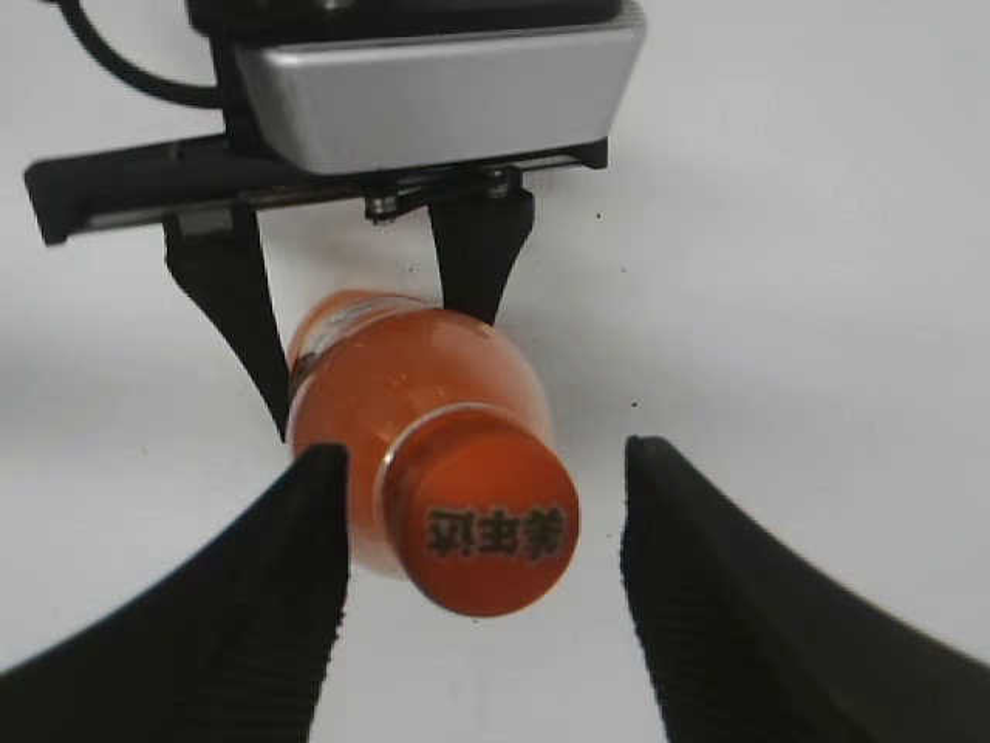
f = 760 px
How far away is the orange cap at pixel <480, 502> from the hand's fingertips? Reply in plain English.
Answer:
The gap from the gripper tips to the orange cap at pixel <480, 502> is around 0.6cm.
